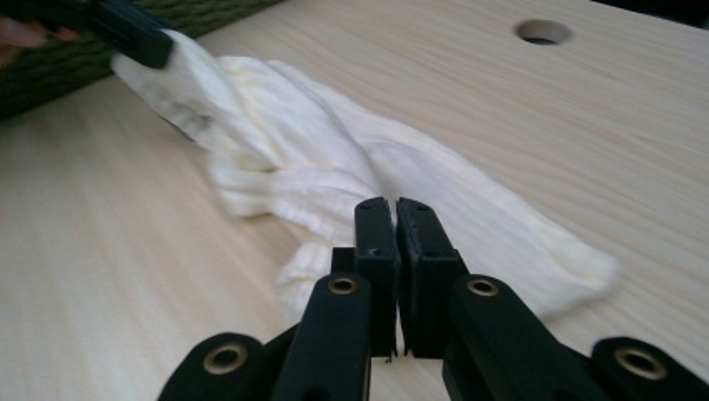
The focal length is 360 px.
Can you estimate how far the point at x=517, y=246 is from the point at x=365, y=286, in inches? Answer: 5.9 in.
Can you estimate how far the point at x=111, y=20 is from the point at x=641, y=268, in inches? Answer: 12.2 in.
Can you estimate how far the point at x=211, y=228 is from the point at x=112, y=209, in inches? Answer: 2.9 in.
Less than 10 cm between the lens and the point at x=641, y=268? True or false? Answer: False.
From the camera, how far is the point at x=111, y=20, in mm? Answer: 200 mm.
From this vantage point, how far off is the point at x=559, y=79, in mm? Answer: 281 mm.
